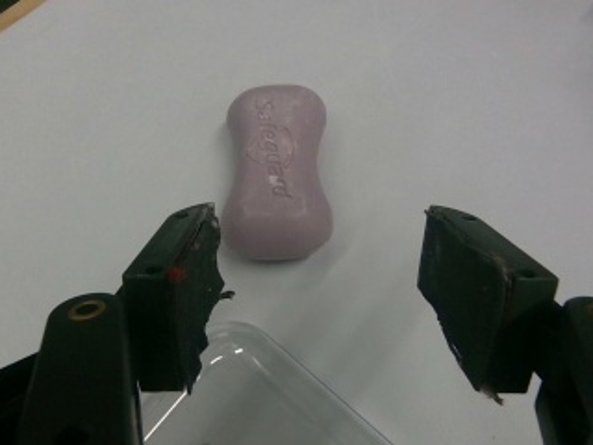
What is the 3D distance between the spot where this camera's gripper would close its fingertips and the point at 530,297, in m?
0.06

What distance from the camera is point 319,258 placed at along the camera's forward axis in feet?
0.64

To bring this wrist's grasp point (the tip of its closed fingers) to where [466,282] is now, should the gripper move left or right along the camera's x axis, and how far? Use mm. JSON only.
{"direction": "right", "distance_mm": 29}

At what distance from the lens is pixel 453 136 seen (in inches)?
8.61

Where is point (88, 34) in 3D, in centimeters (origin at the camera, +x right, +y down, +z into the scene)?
(-14.5, -13.1, 27.4)

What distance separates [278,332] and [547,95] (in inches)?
7.70

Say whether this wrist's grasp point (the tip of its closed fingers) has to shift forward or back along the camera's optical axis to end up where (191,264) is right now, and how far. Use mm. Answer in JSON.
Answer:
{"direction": "back", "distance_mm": 32}

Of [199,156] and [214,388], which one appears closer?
[214,388]

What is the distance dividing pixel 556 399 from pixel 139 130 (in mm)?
232

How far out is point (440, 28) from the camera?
25.3cm

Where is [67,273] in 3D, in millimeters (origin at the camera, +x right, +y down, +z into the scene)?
(-116, 26, 199)

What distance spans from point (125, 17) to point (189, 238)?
263 millimetres

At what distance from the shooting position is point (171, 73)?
25.3 centimetres

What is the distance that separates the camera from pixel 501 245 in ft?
0.27

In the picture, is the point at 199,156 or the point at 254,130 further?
the point at 199,156

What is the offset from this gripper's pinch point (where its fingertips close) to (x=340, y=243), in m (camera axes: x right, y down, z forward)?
(0.015, 0.003, 0.083)

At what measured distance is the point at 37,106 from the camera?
0.25m

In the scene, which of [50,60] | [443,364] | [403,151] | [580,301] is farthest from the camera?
[50,60]

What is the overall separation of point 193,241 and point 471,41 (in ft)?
0.77

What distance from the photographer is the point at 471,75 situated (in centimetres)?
23.6

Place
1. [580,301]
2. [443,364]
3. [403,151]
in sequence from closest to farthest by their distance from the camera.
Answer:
[580,301], [443,364], [403,151]

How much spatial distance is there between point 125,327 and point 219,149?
171 millimetres

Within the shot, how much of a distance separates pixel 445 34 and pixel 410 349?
19.2cm

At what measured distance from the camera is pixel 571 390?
0.210 ft

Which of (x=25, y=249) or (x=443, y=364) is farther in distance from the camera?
(x=25, y=249)

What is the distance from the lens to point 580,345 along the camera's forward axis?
0.06 meters

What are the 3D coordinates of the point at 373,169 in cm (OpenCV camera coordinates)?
(4.0, -2.8, 21.3)
